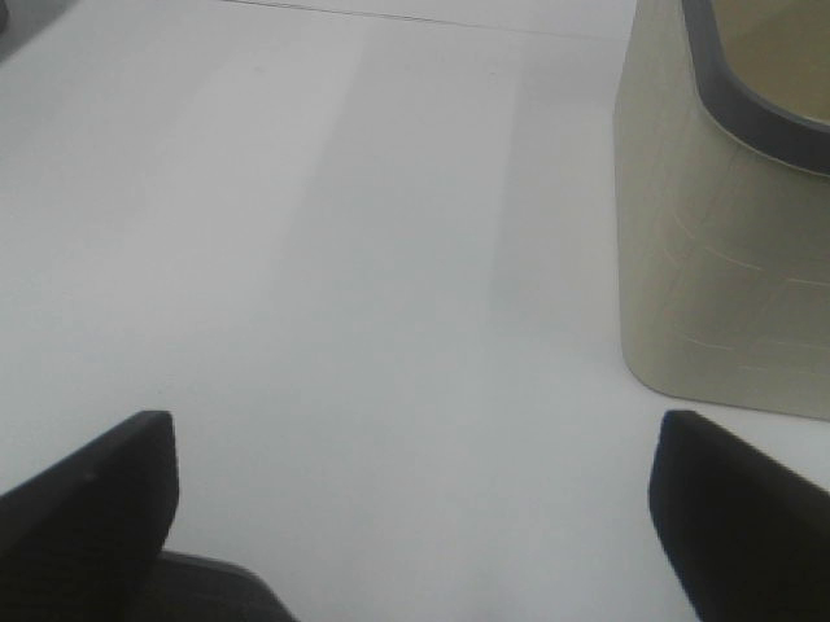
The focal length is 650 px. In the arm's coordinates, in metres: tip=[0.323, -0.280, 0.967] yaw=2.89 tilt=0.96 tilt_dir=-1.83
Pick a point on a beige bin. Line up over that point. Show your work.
Beige bin: at (726, 220)
Spot straight below the gripper: below the image
Gap right in the image ≈ 0.142 m
Gap up in the image ≈ 0.145 m
Image right, in the arm's axes = (cos(yaw), sin(yaw)) = (cos(2.89), sin(2.89)) = (-0.969, 0.249)
Image up, in the arm's axes = (-sin(yaw), cos(yaw)) = (-0.249, -0.969)
Move = gap right × image right + gap up × image up = 0.142 × (-0.969, 0.249) + 0.145 × (-0.249, -0.969) = (-0.174, -0.105) m
Target = tip + move = (0.323, -0.280) + (-0.174, -0.105) = (0.149, -0.385) m
Length of the move = √((-0.174)² + (-0.105)²) = 0.203 m
Already lined up (within 0.02 m)? 0.203 ≥ 0.02, so no
